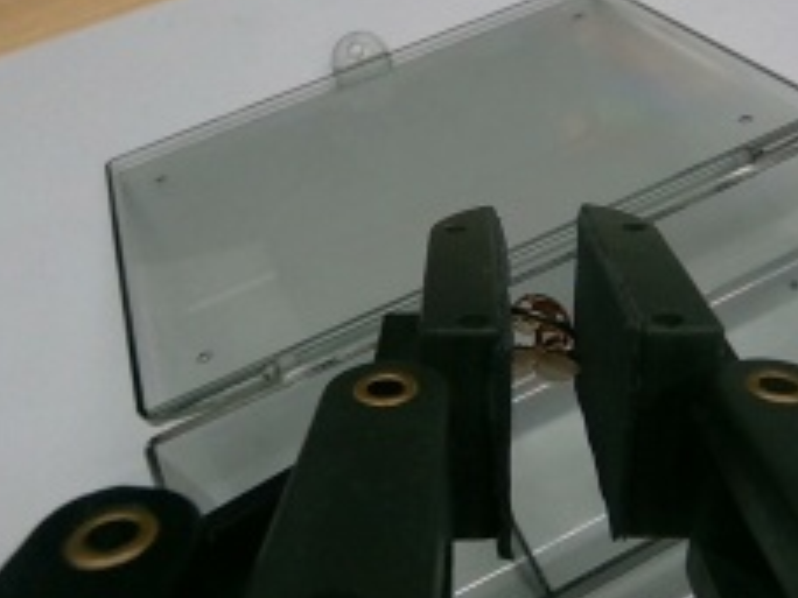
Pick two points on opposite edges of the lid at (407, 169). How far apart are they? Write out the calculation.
Actual span ≈ 21.0 cm
Edges: (124, 297), (698, 38)
Span in pixels = √((698 - 124)² + (297 - 38)²) = 630 px
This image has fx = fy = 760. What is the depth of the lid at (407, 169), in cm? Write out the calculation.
Distance from the camera = focal length · actual span / span in pixels = 760 · 21.0 / 630 = 25.3 cm
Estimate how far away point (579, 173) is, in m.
0.24
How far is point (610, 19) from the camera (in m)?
0.28
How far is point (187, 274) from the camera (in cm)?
22.6
